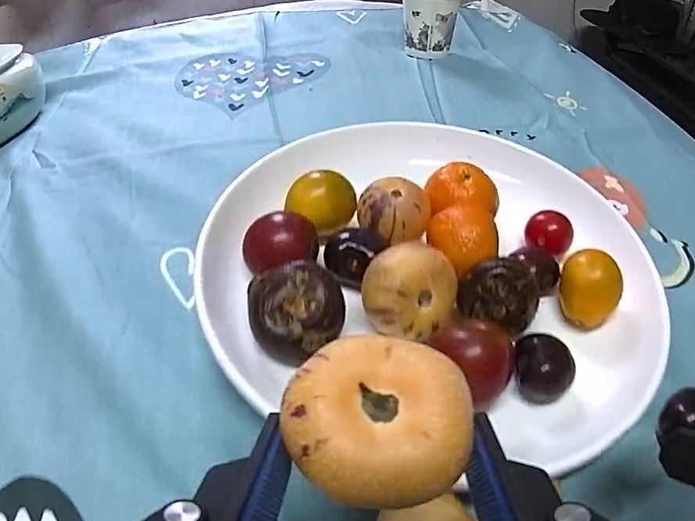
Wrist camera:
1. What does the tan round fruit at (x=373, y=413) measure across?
4.4 cm.
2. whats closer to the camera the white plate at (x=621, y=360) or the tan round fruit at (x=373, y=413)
The tan round fruit.
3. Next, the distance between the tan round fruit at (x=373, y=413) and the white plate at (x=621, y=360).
18.0 cm.
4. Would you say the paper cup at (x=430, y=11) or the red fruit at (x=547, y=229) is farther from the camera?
The paper cup.
